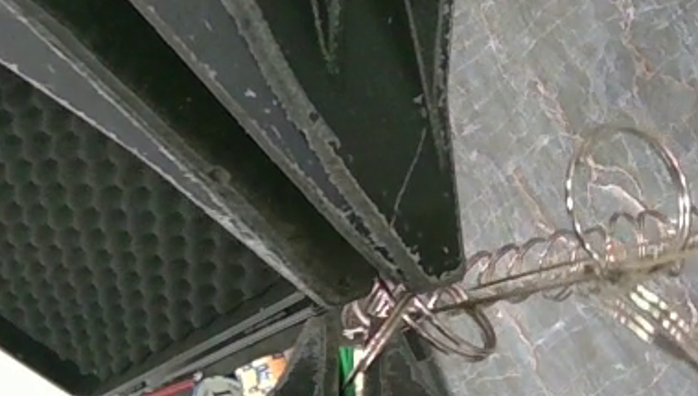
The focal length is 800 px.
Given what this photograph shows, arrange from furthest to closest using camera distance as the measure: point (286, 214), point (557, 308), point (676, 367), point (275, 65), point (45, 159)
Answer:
point (45, 159), point (557, 308), point (676, 367), point (286, 214), point (275, 65)

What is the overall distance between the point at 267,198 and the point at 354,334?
0.095 feet

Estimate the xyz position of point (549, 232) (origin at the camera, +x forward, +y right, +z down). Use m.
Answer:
(0.389, 0.099, 0.017)

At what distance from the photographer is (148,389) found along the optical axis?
572 mm

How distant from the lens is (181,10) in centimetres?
8.9

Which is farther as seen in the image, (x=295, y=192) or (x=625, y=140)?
(x=625, y=140)

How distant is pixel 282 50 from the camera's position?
93mm

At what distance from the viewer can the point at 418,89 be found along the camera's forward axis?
0.116 m

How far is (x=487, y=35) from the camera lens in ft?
1.303

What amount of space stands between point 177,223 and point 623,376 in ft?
0.854

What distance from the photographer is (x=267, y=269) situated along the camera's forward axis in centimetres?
46.8

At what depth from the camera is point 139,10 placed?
0.300ft

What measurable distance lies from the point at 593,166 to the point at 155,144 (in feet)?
0.971

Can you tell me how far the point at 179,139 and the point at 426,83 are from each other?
3.7 cm

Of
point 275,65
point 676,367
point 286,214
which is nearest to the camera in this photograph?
point 275,65

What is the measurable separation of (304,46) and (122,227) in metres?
0.418

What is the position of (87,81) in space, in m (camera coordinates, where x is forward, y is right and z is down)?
(0.102, -0.033, -0.015)

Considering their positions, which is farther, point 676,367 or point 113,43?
point 676,367

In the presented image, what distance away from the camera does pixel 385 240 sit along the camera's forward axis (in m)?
0.108

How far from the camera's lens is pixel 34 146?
457 mm

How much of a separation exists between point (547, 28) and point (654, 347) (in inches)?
6.12

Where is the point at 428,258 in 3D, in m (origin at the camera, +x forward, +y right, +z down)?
(0.112, 0.011, 0.009)

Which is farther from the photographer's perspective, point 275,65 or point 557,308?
point 557,308
